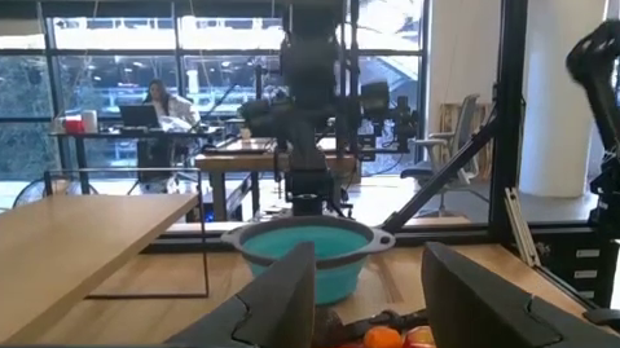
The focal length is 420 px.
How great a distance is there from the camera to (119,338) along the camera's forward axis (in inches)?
19.21

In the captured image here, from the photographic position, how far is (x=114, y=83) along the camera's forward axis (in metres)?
4.020

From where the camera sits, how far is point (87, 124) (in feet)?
12.493

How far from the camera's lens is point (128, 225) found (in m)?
0.430

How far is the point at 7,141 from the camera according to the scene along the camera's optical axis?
13.551 feet

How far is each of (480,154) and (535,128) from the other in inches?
133.42

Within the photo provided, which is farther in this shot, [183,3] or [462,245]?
[183,3]

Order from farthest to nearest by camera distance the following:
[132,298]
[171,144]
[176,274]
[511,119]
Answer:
[171,144] > [511,119] > [176,274] > [132,298]

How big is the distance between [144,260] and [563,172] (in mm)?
3973

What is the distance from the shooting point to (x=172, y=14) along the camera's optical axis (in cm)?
391.9

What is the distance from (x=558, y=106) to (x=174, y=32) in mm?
3567

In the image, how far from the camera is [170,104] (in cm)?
382.3

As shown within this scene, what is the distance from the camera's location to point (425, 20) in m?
3.811

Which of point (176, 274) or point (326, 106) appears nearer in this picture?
point (326, 106)

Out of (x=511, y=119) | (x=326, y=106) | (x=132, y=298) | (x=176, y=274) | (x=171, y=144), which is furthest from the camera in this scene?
(x=171, y=144)

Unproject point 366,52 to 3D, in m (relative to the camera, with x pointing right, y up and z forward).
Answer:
(0.531, 1.123, 3.894)

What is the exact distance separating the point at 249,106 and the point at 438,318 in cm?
45.0

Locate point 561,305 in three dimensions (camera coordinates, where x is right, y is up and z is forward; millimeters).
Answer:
(330, -173, 521)

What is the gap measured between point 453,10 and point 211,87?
91.66 inches

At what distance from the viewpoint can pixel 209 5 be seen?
3.933m

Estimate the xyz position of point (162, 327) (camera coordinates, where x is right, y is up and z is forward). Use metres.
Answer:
(-0.176, -0.185, 0.507)

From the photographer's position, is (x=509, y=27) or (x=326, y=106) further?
(x=509, y=27)

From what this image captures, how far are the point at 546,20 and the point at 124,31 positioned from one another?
3.869m
